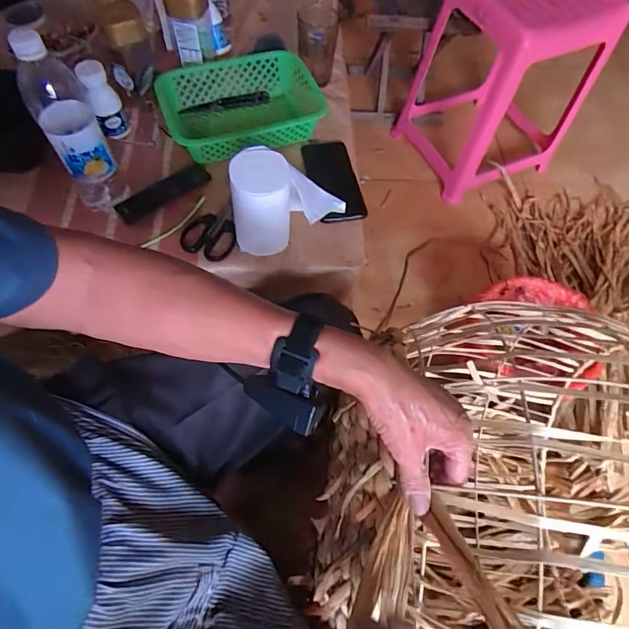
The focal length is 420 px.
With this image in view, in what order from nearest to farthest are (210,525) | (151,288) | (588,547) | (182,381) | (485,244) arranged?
(151,288) → (210,525) → (182,381) → (588,547) → (485,244)

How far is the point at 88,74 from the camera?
60.5 centimetres

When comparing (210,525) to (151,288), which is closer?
(151,288)

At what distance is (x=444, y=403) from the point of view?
0.348 meters

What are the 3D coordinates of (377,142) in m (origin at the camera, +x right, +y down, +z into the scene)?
(0.199, -0.543, 1.339)

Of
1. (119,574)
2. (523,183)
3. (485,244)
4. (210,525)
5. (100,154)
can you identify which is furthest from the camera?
(523,183)

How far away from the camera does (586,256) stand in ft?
3.731

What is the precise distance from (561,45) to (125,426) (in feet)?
3.611

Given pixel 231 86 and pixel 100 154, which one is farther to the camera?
pixel 231 86

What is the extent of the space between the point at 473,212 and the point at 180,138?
2.858ft

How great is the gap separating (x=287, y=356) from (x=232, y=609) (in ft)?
0.980

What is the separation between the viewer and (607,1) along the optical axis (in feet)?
2.988

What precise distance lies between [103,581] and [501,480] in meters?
0.714

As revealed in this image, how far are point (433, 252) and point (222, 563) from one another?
90.4 cm

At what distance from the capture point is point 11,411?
287 millimetres

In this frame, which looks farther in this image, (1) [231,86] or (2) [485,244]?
(2) [485,244]

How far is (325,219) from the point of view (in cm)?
64.0

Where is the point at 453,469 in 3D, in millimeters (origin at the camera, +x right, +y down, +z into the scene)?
(117, 131, 357)

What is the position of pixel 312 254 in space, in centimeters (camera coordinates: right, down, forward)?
(-0.2, -8.7, 61.7)

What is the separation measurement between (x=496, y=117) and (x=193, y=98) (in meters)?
0.747

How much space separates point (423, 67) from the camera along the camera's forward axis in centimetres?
115.1

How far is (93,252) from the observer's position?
0.325 m

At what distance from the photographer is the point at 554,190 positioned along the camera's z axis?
4.117 feet
